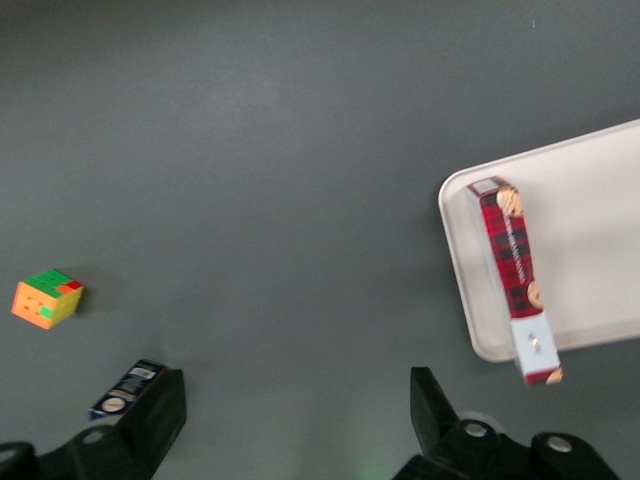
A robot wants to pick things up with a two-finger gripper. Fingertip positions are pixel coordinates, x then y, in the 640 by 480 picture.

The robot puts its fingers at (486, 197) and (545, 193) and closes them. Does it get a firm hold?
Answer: No

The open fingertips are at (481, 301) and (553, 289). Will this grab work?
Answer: Yes

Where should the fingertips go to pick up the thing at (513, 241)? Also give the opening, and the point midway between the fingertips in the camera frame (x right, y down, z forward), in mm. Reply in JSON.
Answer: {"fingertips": [[488, 288], [539, 277]], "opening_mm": 52, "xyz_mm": [207, 41, 419]}

